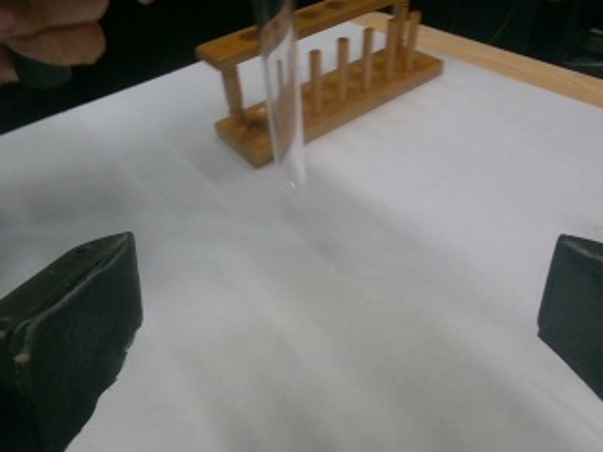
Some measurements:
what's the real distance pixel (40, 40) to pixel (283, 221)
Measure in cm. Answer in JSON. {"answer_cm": 17.8}
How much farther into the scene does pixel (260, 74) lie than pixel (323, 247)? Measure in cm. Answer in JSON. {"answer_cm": 18.1}
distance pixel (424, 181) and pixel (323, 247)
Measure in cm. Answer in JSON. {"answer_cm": 10.3}
